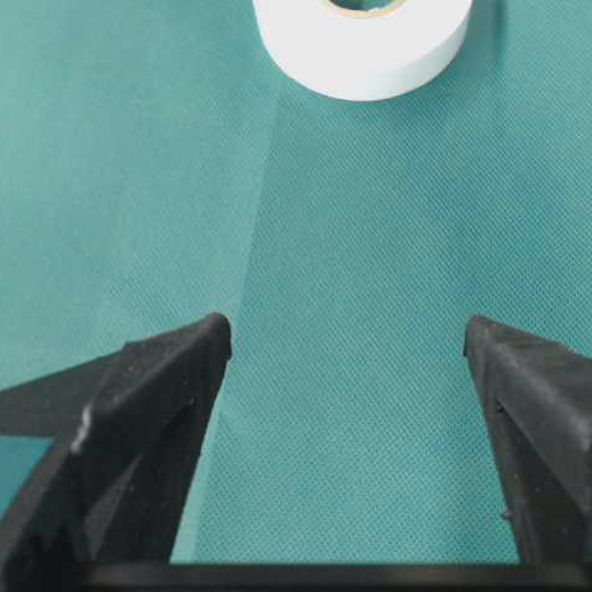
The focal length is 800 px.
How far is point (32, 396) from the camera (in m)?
0.10
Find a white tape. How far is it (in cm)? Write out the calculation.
Position in the image: (361, 54)
Endpoints: (267, 50), (458, 50)
Size in the image = 458 - 267 = 191 px
True size ≈ 6.6 cm
Depth = focal length × true size / size in the image = 800 × 6.6 / 191 = 27.6 cm
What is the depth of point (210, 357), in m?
0.14
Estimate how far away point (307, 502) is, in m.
0.24
